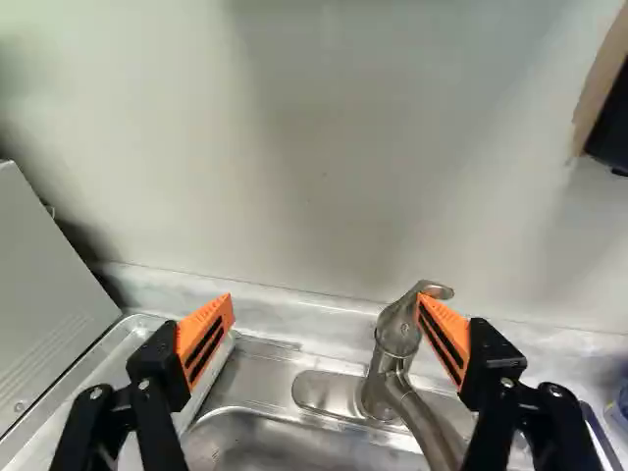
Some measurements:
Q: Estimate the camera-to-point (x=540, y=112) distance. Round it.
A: 20 centimetres
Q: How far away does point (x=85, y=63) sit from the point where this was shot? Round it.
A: 25 centimetres
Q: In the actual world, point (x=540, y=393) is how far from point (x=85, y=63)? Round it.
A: 48 centimetres
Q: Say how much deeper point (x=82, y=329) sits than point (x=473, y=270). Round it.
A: 6 centimetres
